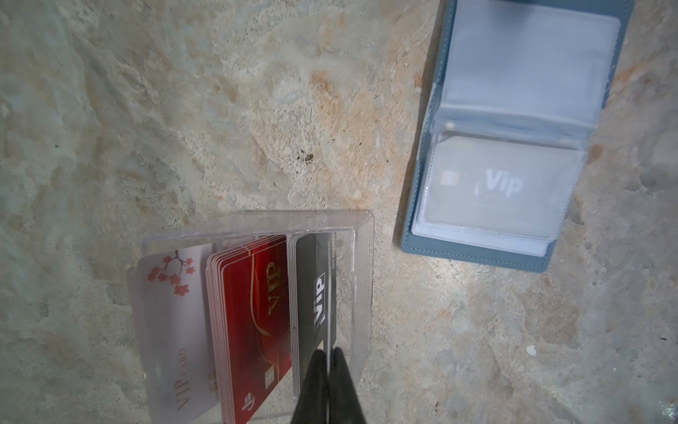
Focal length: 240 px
What is the distance between the camera and the spot at pixel column 595, row 308? Answer in m.

0.174

For this image, determine the depth of the spot at pixel column 506, row 305. Answer in m.

0.176

Distance from the spot at pixel column 277, row 112 to the spot at pixel column 327, row 206? Answer in m.

0.068

Tell me the distance from the camera to the spot at pixel column 277, row 112. Answer in m.

0.157

how far apart the spot at pixel column 506, row 305 and the spot at pixel column 85, row 202
Answer in m.

0.319

